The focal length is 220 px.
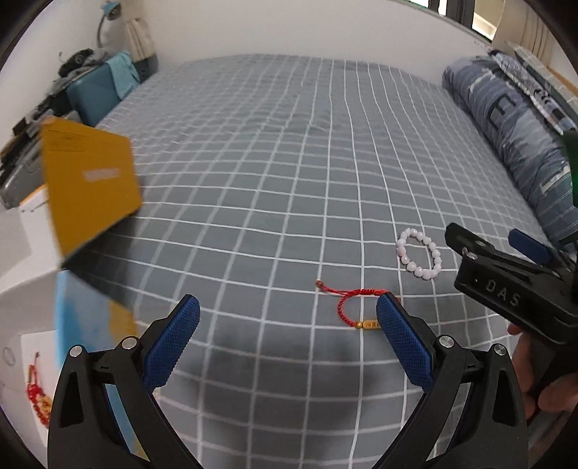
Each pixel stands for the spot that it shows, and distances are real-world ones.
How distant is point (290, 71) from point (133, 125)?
57.8 centimetres

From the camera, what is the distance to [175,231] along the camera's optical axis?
27.3cm

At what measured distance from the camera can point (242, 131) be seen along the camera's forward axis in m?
0.44

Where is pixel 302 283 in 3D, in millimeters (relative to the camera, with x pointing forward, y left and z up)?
(236, -16, -50)

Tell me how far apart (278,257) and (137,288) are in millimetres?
179

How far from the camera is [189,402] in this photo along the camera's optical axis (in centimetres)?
15.7

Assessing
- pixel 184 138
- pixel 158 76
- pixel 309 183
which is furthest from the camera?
pixel 158 76

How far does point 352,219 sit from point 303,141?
0.21 m

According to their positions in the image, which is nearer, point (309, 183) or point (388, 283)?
point (388, 283)

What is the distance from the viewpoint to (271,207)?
0.997 ft

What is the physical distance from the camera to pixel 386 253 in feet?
0.86

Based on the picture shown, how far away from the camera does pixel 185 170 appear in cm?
35.7

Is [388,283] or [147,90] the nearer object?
[388,283]

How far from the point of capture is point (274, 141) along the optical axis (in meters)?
0.41

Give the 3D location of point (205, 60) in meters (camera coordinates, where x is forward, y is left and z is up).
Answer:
(0.726, 0.382, 0.817)

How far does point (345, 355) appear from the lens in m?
0.19

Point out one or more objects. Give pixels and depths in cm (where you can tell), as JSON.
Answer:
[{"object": "red cord bracelet", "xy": [356, 307]}, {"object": "pink bracelet", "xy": [419, 254]}, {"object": "grey checked bedspread", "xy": [289, 180], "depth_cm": 33.9}, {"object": "white box", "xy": [32, 325]}]

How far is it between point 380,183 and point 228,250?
265 mm
